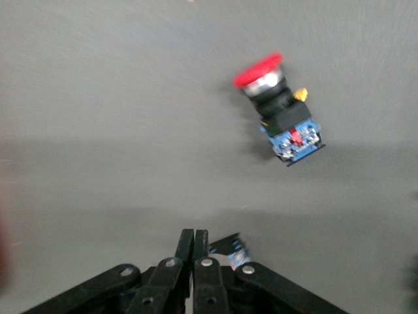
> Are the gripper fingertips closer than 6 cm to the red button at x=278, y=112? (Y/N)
N
